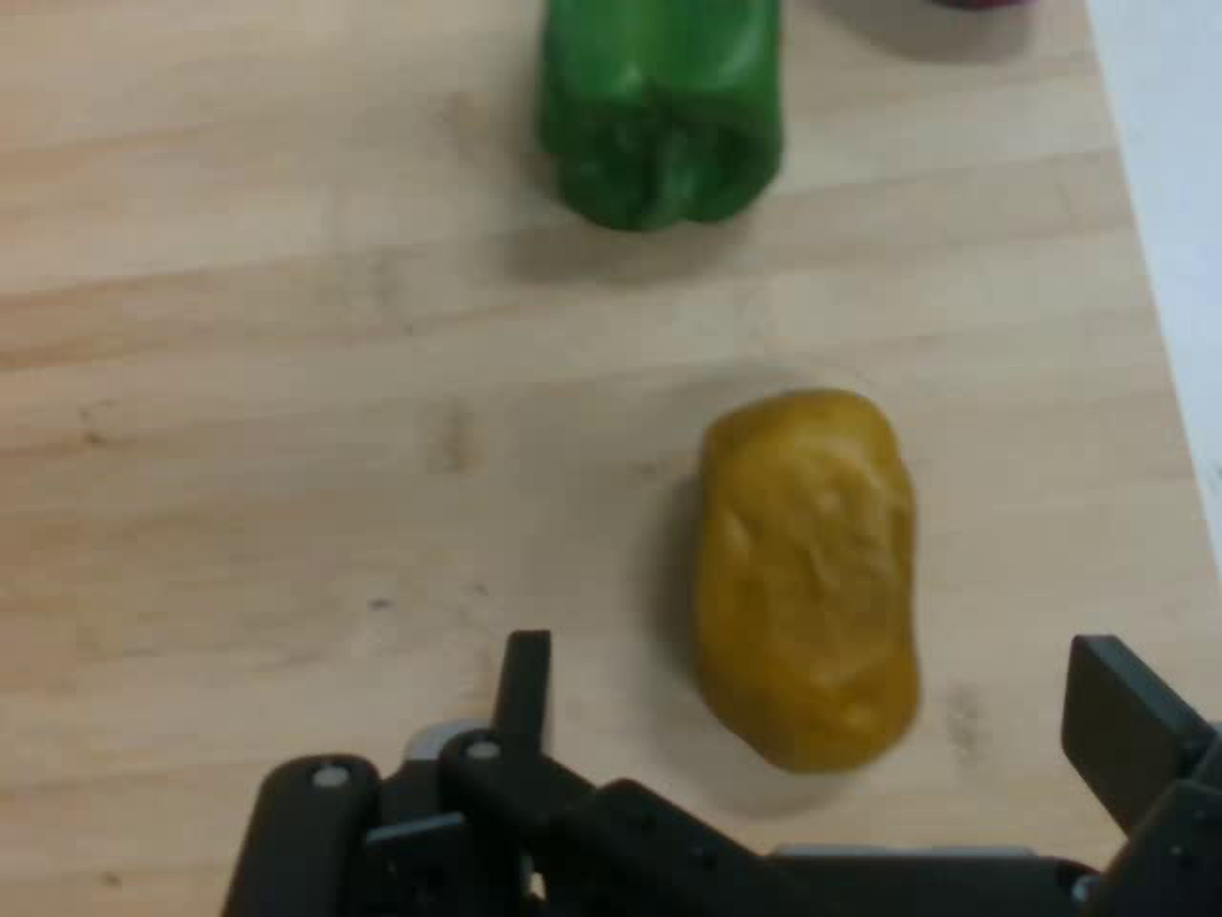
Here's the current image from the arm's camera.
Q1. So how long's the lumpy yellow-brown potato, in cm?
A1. 9.3

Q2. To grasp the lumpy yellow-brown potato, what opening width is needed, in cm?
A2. 5.2

